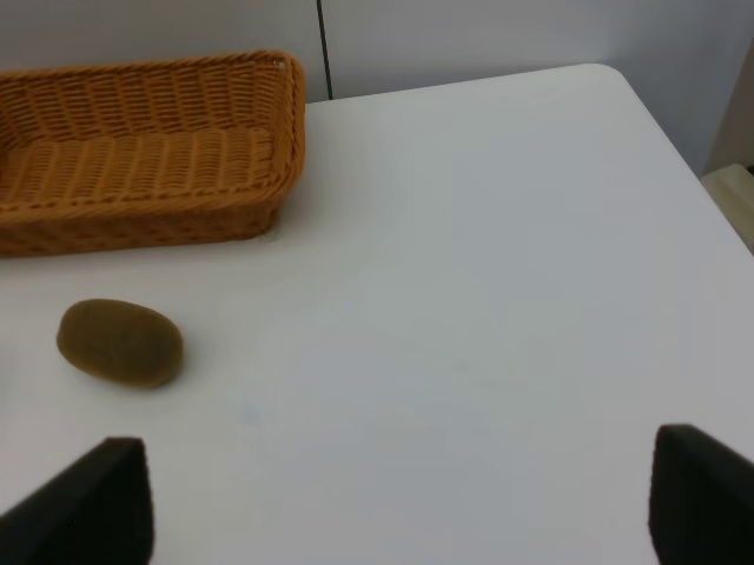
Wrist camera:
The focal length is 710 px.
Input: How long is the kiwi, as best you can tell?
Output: 7.6 cm end to end.
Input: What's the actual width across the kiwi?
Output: I'd put it at 4.9 cm.
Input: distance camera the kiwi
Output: I'd estimate 43.0 cm.
